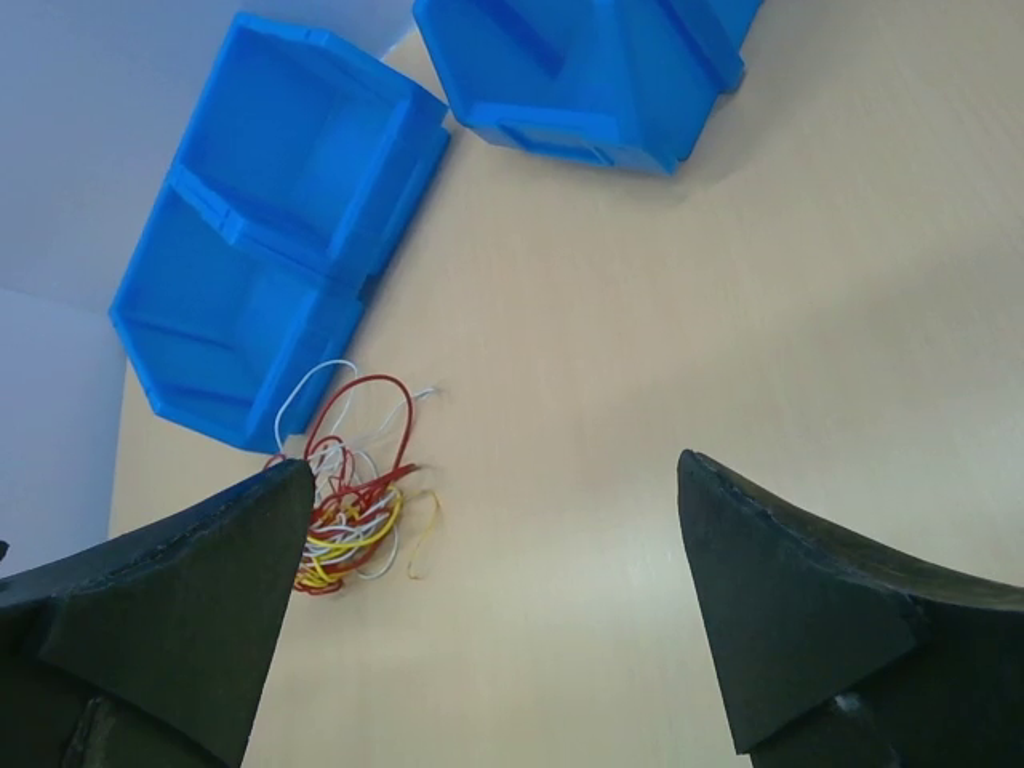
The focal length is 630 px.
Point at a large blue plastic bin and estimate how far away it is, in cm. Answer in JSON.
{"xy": [613, 84], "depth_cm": 28.0}
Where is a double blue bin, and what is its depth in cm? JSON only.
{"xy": [311, 151], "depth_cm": 62.4}
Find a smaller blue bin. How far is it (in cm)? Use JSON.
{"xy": [221, 328], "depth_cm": 65.2}
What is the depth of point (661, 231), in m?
0.346
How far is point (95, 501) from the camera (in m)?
0.830
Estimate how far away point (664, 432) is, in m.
0.319
